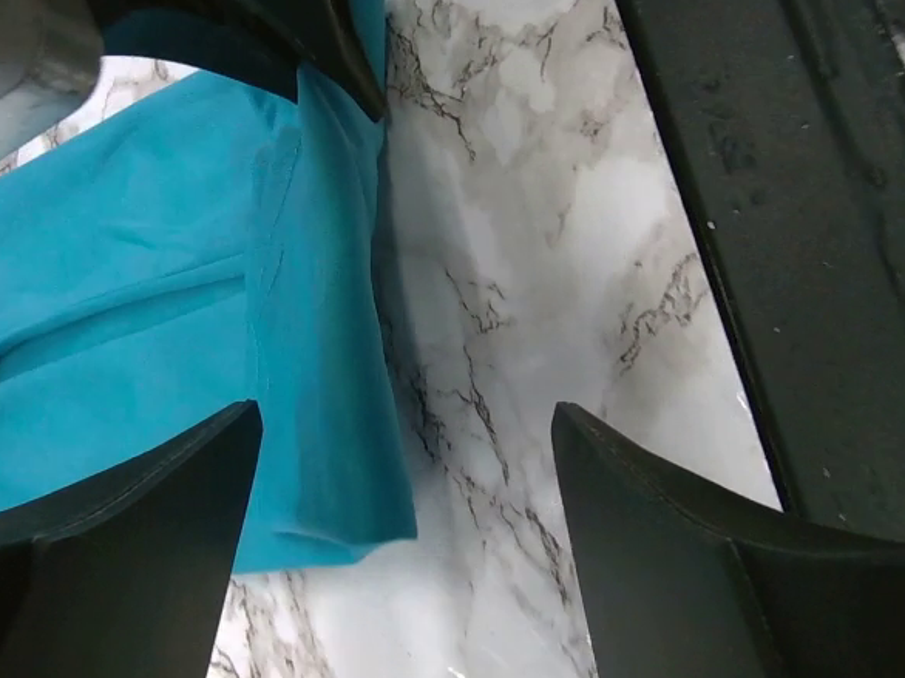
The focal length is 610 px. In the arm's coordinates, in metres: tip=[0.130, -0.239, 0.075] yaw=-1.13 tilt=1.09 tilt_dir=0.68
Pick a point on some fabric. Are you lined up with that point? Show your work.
Fabric: at (169, 271)
Spot straight below the gripper: (489, 422)
Gap right in the image ≈ -0.141 m
Gap up in the image ≈ 0.067 m
Image right, in the arm's axes = (cos(yaw), sin(yaw)) = (cos(-1.13), sin(-1.13)) = (0.427, -0.904)
Image up, in the arm's axes = (-sin(yaw), cos(yaw)) = (0.904, 0.427)
Move = gap right · image right + gap up · image up = -0.141 · (0.427, -0.904) + 0.067 · (0.904, 0.427) = (0.000, 0.156) m
New position = tip + move = (0.130, -0.239) + (0.000, 0.156) = (0.130, -0.083) m
Length of the move = √(0.000² + 0.156²) = 0.156 m
Lined up (within 0.02 m)? 0.156 ≥ 0.02, so no
